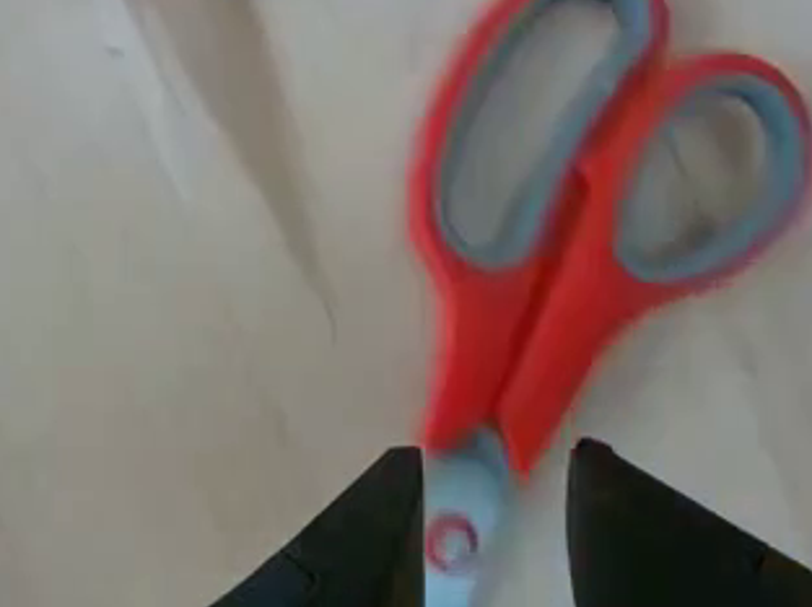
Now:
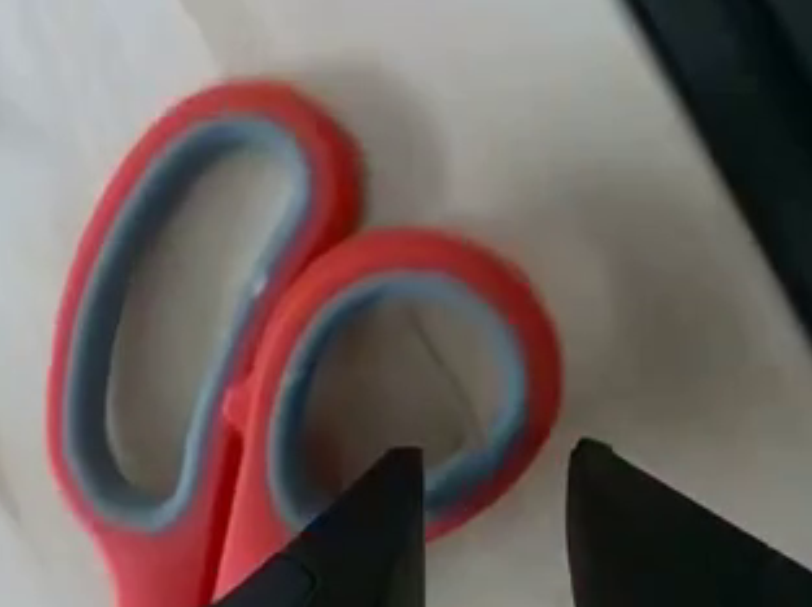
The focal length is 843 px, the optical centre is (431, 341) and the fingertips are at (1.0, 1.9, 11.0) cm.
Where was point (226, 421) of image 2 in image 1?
[559, 193]
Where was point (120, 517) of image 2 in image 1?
[468, 252]
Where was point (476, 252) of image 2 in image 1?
[772, 71]
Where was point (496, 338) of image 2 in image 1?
[787, 135]
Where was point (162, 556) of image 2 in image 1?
[495, 293]
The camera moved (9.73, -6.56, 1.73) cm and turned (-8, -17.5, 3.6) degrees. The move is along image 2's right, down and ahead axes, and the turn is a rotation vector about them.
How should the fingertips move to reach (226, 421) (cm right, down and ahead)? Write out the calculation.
Match in image 1: (559, 193)
Lens distortion: small
Without the rotation = (559, 193) rotated by (8, 17.5, -3.6) degrees = (840, 27)
Shift in x = 840 - 226 = 614 px
Pixels from centre = 840 - 431 = 409 px
Depth = (focal length * move right - pixels from centre * move ahead) / shift = (843 * 9.73 - 409 * 1.73) / 614 = (8202.39 - 707.57) / 614 = 7494.82 / 614 = 12.2 cm
Right of the camera = (x - centre x) * depth / focal length = (226 - 431) * 12.2 / 843 = -3.0 cm
Down from the camera = (y - centre y) * depth / focal length = (421 - 341) * 12.2 / 843 = 1.2 cm
From the fingertips = (right, down, depth) - fingertips = (-3.0, 1.2, 12.2) - (1.0, 1.9, 11.0) = (-4.0, -0.7, 1.2) cm
Is that point where the fingertips would close? maybe
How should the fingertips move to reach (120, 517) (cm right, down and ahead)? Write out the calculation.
Match in image 1: (468, 252)
Lens distortion: small
Without the rotation = (468, 252) rotated by (8, 17.5, -3.6) degrees = (733, 109)
Shift in x = 733 - 120 = 613 px
Pixels from centre = 733 - 431 = 302 px
Depth = (focal length * move right - pixels from centre * move ahead) / shift = (843 * 9.73 - 302 * 1.73) / 613 = (8202.39 - 522.46) / 613 = 7679.93 / 613 = 12.5 cm
Right of the camera = (x - centre x) * depth / focal length = (120 - 431) * 12.5 / 843 = -4.6 cm
Down from the camera = (y - centre y) * depth / focal length = (517 - 341) * 12.5 / 843 = 2.6 cm
From the fingertips = (right, down, depth) - fingertips = (-4.6, 2.6, 12.5) - (1.0, 1.9, 11.0) = (-5.6, 0.7, 1.5) cm
Is that point where the fingertips would close? no
